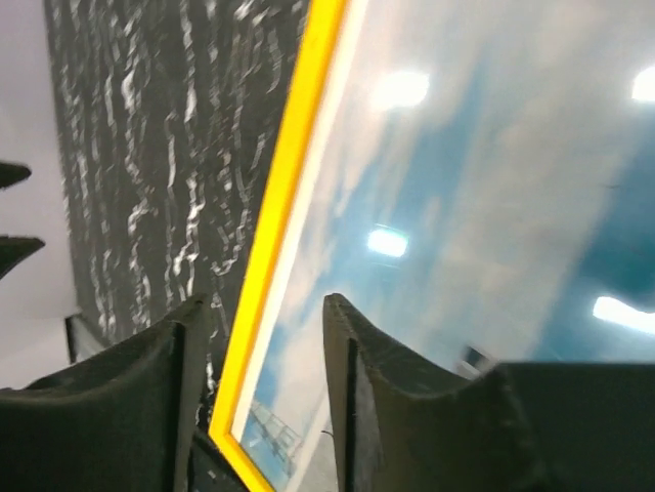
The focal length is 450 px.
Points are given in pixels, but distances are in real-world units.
[INFO] the spot at 265,455 / the spot at 135,147 distance: 0.340 m
[INFO] the spot at 68,180 depth from viewpoint: 0.636 m
[INFO] distance the spot at 518,120 to the spot at 68,180: 0.643 m
[INFO] camera depth of the spot at 219,433: 0.408 m
[INFO] estimated depth of the spot at 259,350: 0.360 m
[INFO] depth at the spot at 265,455: 0.376 m
[INFO] the spot at 518,120 depth value: 0.209 m
